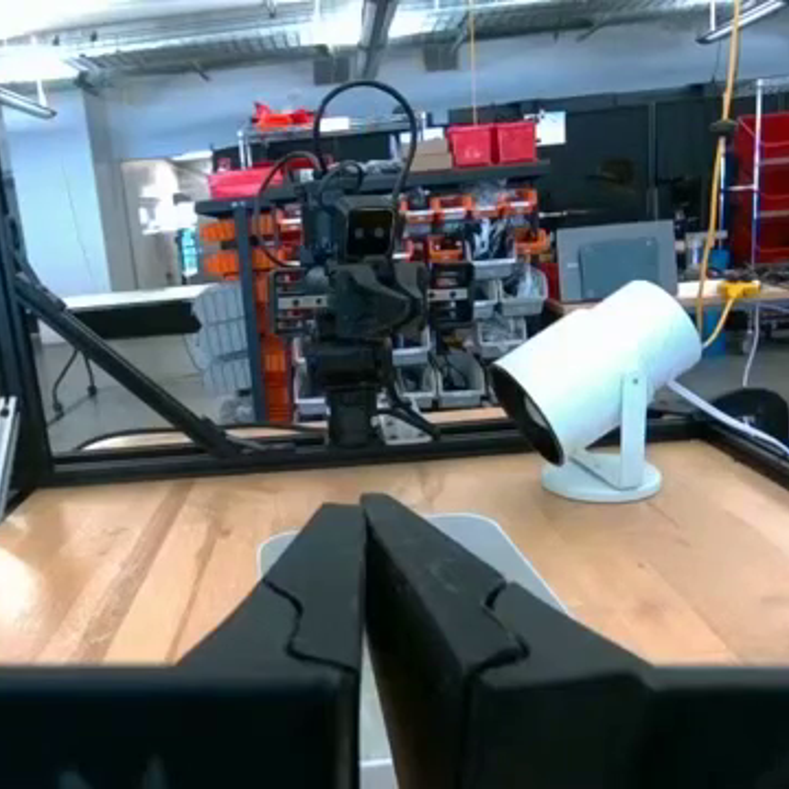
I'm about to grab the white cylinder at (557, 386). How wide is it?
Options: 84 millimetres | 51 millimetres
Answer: 84 millimetres
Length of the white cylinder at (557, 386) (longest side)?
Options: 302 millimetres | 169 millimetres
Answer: 169 millimetres
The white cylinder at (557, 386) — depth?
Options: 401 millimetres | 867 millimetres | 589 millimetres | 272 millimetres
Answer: 589 millimetres
